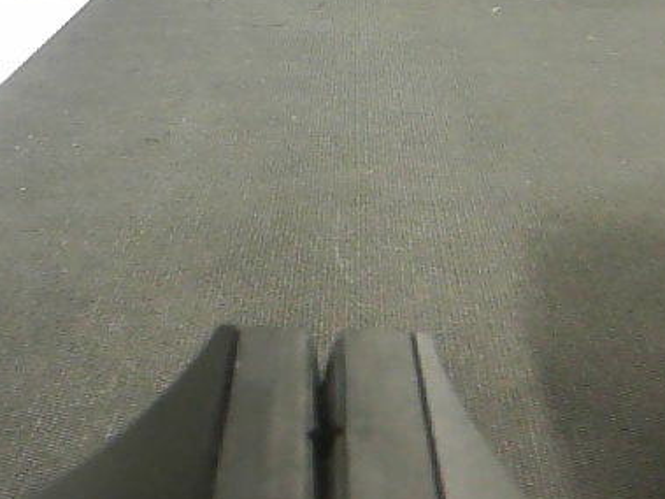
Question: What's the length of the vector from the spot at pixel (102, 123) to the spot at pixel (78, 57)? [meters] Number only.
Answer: 0.150

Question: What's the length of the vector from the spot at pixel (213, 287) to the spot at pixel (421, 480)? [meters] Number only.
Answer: 0.298

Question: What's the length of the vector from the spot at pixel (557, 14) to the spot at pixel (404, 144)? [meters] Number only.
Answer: 0.326

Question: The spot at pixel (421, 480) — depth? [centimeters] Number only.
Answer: 8.4

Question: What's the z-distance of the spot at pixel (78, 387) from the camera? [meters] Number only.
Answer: 0.313

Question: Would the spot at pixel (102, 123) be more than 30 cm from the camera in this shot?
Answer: yes

